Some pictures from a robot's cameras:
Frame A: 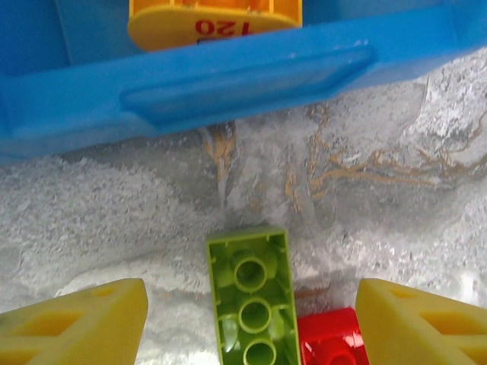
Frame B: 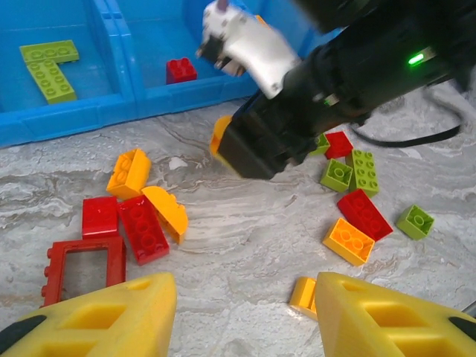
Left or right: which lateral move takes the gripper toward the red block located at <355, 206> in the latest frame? right
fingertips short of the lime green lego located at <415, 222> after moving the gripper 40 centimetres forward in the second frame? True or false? False.
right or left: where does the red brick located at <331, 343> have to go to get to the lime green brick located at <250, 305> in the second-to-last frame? left
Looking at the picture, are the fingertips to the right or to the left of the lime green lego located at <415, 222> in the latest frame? left
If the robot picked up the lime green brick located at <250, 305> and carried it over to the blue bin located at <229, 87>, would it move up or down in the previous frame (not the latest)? up
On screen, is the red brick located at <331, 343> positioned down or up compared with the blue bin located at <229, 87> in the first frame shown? down
